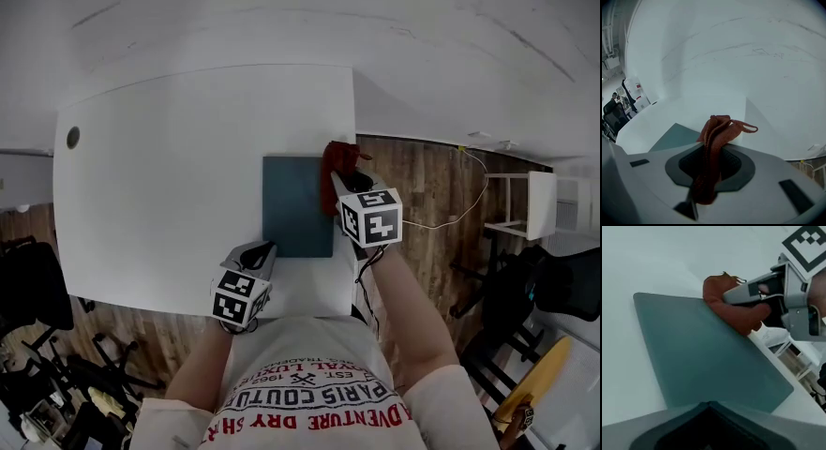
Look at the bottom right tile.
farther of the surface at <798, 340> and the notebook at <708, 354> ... surface at <798, 340>
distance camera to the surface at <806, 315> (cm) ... 17
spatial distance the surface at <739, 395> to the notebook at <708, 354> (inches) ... 2
